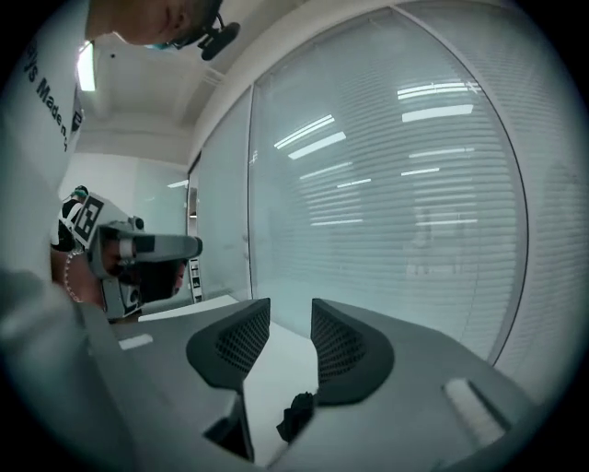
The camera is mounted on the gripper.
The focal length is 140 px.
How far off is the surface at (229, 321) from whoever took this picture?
Approximately 6.3cm.

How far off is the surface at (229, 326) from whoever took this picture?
Looks like 5.9cm.

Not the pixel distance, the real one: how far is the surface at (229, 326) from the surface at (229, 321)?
Around 0.5cm.

